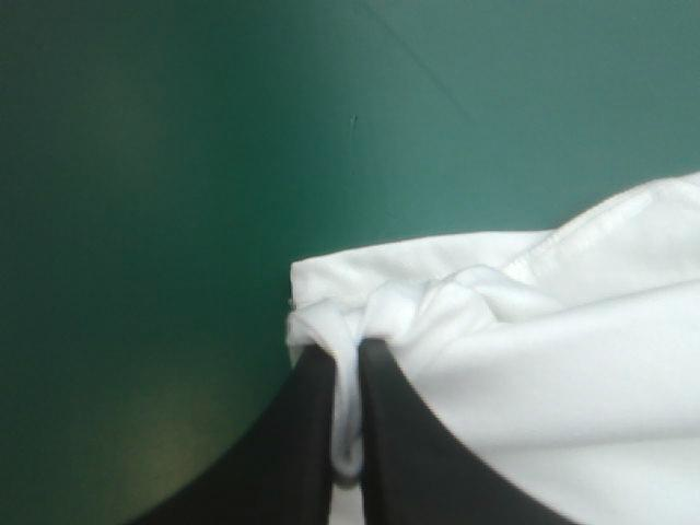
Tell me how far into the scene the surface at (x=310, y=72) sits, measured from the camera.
22.2 cm

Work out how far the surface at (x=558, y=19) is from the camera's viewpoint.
21.6 cm

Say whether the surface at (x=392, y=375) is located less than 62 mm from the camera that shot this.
No

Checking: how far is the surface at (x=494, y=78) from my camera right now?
21.4 cm

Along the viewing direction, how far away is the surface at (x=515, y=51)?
21.6 cm

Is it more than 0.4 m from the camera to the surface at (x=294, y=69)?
No

